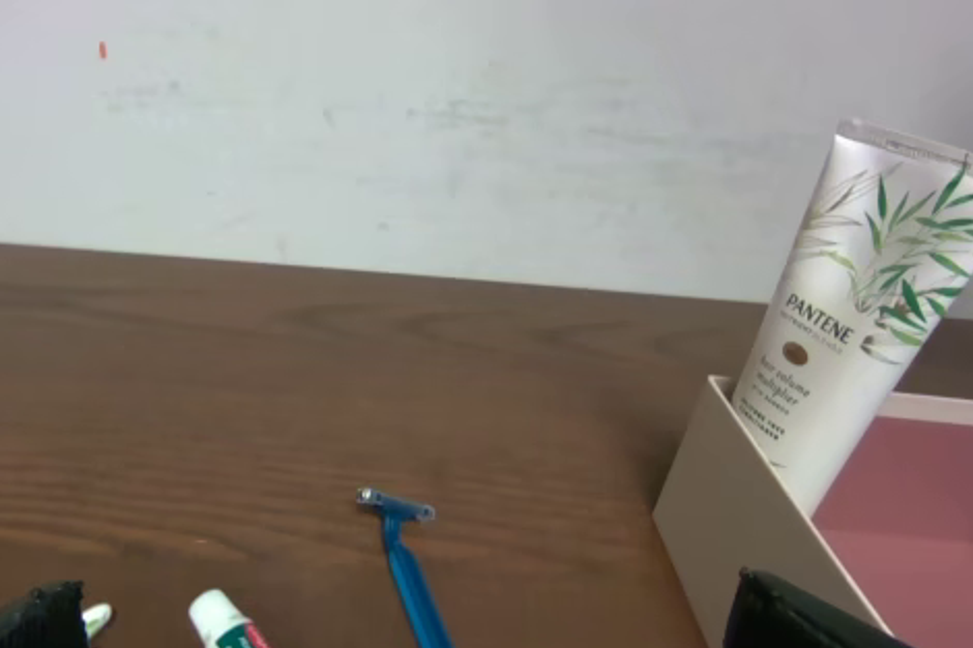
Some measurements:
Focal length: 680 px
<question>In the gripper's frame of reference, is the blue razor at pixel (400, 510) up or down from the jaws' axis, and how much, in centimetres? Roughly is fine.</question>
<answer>Down: 15 centimetres</answer>
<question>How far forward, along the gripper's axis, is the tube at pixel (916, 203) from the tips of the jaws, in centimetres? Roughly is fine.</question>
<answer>About 16 centimetres</answer>
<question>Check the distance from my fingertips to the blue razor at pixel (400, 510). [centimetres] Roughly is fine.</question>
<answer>About 26 centimetres</answer>
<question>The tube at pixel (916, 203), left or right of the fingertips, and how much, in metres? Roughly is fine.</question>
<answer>Right: 0.18 metres</answer>
